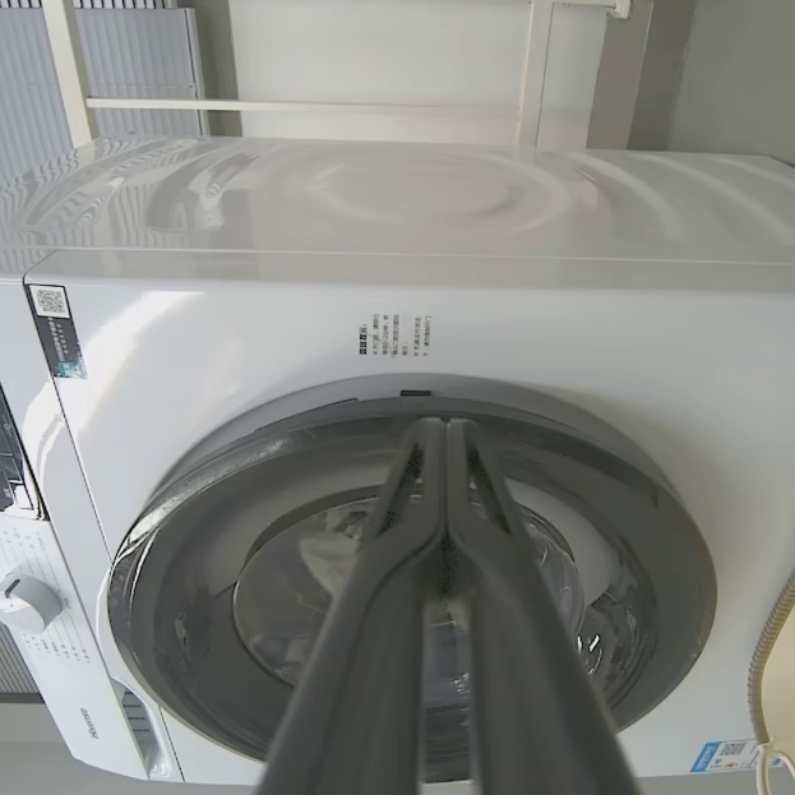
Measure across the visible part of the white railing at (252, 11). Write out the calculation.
Physical span ≈ 92.0 cm
Opposite edges: (44, 11), (628, 11)
Span in the image = 628 − 44 = 584 px
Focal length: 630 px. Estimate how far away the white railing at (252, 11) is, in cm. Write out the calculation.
Depth = focal length × physical span / span in the image = 630 × 92.0 / 584 = 99.2 cm
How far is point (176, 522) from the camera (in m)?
0.418
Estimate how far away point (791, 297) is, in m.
0.386
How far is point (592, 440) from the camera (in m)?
0.384
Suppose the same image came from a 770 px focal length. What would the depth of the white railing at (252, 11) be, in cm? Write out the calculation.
Depth = focal length × physical span / span in the image = 770 × 92.0 / 584 = 121.3 cm
